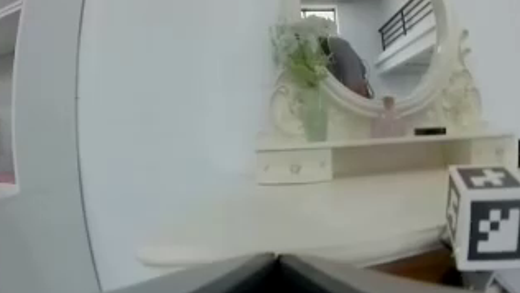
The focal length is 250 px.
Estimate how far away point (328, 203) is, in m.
0.41
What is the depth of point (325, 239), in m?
0.27
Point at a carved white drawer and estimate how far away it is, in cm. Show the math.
Position in the image: (277, 165)
Edge pixels: (257, 166), (331, 166)
Size in the image = 331 - 257 = 74 px
Real size ≈ 16.9 cm
Distance from the camera = focal length * real size / size in the image = 250 * 16.9 / 74 = 57.1 cm
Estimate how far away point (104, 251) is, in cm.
73.7
